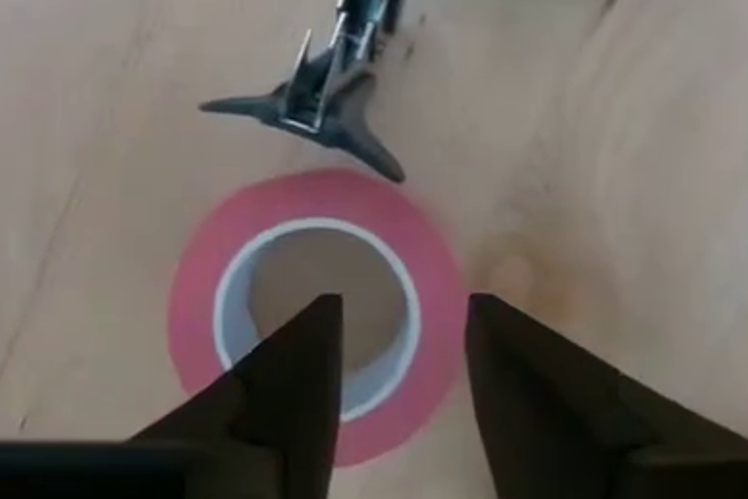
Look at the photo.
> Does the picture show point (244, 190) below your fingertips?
No.
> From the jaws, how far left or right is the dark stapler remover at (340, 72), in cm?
Left 1.1cm.
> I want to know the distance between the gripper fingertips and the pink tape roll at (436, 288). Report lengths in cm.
1.9cm.
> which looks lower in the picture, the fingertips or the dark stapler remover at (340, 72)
The fingertips.
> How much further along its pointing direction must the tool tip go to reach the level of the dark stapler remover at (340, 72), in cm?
0.9cm.
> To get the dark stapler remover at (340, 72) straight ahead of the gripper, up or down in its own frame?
Up.
